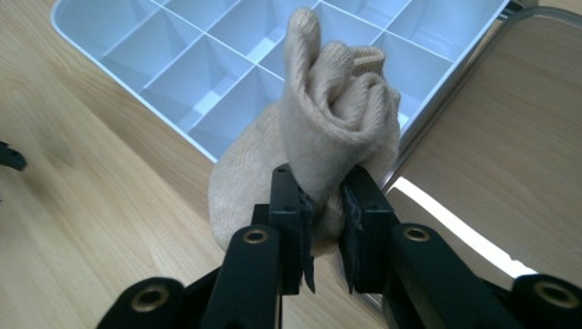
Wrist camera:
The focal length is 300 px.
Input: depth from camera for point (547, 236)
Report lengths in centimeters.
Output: Close to 20.7 centimeters.
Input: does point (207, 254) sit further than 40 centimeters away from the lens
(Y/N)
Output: N
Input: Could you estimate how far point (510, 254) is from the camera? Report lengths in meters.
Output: It's roughly 0.207 meters from the lens.
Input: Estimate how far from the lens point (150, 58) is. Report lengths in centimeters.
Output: 29.7 centimeters.
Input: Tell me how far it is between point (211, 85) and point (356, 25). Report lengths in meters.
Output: About 0.144 meters, straight-line.
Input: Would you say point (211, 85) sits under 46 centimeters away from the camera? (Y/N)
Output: Y
